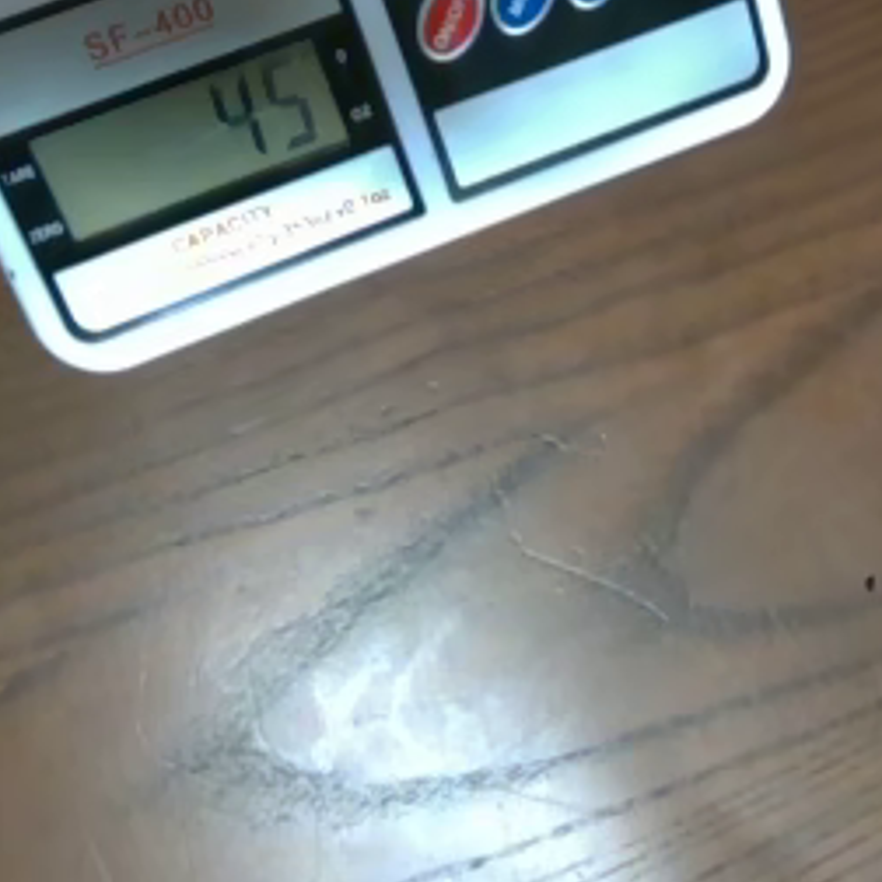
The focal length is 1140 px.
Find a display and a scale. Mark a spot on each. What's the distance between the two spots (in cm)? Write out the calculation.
Display: pixel (243, 124), depth ≈ 19.8 cm
Scale: pixel (313, 19), depth ≈ 19.7 cm
Gap across the image ≈ 2.2 cm
Depth gap = 19.8 − 19.7 = 0.1 cm
Straight-line distance = √(gap across the image² + depth gap²) = √(2.2² + 0.1²) = 2.2 cm
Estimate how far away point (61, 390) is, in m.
0.22
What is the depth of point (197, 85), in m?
0.20
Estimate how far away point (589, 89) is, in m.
0.21
